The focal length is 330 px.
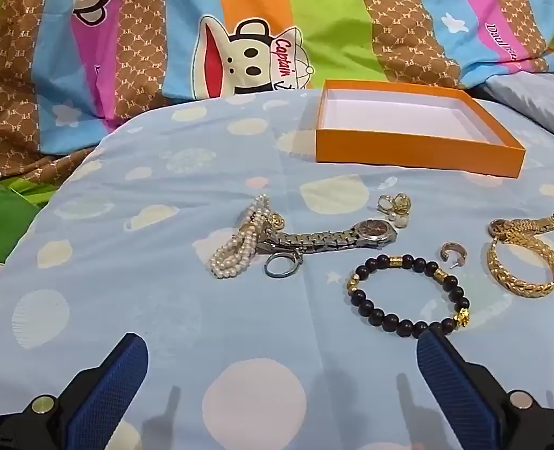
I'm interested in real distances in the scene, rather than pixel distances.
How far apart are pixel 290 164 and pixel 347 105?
0.592 ft

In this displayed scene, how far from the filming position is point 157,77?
530 millimetres

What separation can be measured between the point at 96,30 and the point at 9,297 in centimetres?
60.1

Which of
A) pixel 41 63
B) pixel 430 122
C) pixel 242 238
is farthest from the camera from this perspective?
pixel 41 63

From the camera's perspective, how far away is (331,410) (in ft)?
0.413

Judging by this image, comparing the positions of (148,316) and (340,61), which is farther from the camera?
(340,61)

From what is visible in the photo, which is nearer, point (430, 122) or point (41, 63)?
point (430, 122)

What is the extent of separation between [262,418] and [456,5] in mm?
808

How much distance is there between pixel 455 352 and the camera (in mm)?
86

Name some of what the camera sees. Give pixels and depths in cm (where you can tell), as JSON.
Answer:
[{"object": "silver watch", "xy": [334, 236], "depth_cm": 21.2}, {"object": "hoop earring", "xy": [453, 255]}, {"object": "empty orange box", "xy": [420, 152], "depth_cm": 27.0}, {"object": "small ring", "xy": [280, 265]}, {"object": "pearl bracelet", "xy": [234, 244]}, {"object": "gold bangle", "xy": [525, 265]}]

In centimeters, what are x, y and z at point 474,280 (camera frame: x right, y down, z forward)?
(11.9, 3.3, 17.2)

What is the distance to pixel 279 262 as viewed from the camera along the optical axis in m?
0.202

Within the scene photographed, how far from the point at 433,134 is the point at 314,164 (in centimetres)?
16.1

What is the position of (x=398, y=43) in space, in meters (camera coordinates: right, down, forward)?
(0.230, -0.346, 0.531)

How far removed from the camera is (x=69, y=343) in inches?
6.18

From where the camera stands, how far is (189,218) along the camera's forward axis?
0.797 ft

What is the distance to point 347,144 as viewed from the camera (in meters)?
0.280

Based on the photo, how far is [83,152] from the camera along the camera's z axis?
533mm
